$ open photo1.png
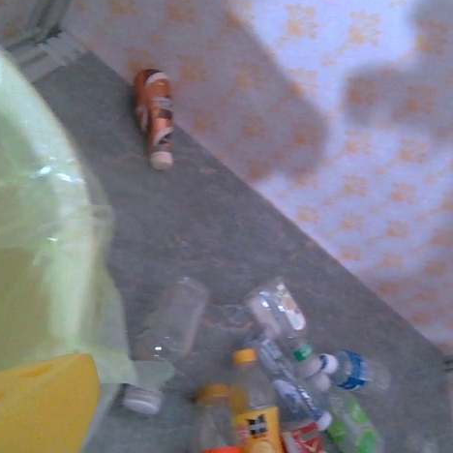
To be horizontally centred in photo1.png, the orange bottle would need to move right.
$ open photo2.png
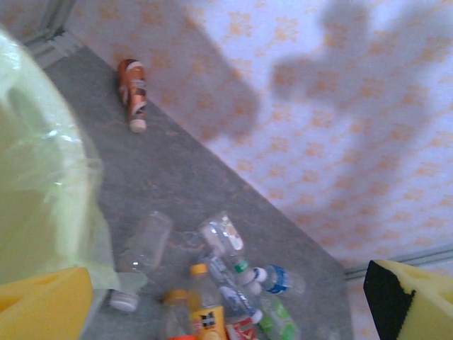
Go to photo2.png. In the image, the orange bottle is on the left.
